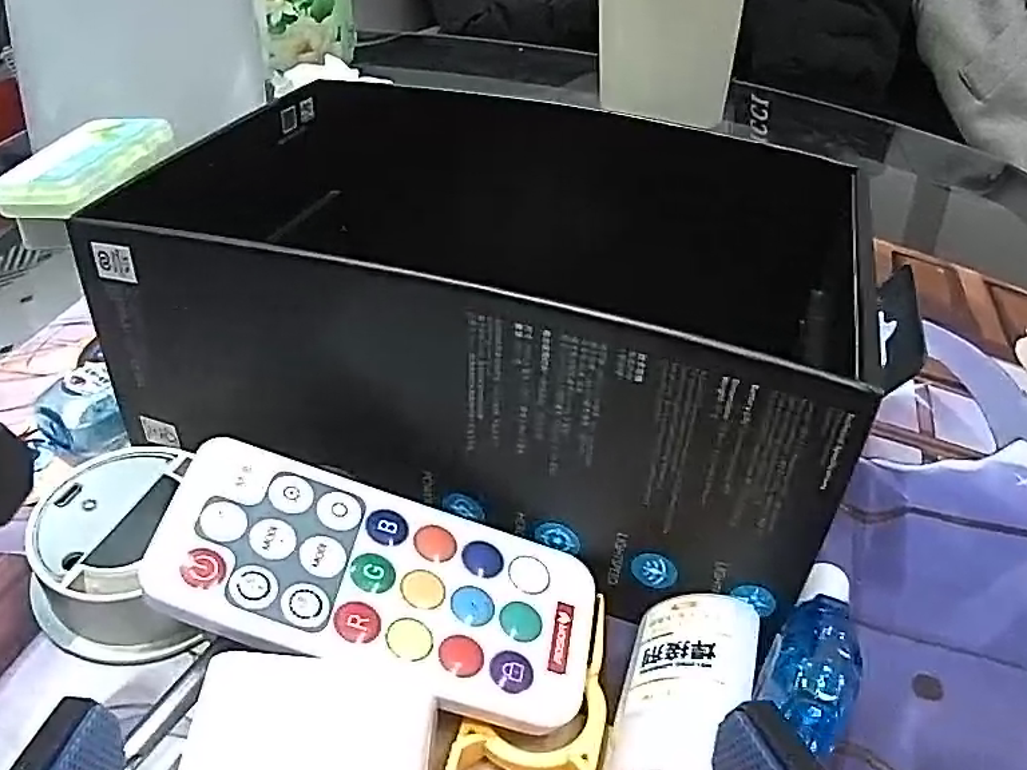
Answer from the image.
Suppose the yellow clip stays put and the blue dropper bottle seen at x=815, y=674 gets nudged away from it. Seen from the camera, does the blue dropper bottle seen at x=815, y=674 slide left or right?
right
Would moving the gripper leftward in the image take it from the yellow clip toward the blue dropper bottle seen at x=815, y=674?
no
If this image were projected onto a thin screen and watched from behind the screen, would the red-capped glue bottle seen at x=696, y=655 appear to the left or right of the white remote?
left
If a crop box centered on the white remote were slid until it was centered on the red-capped glue bottle seen at x=696, y=655, would it slide right or left?
right
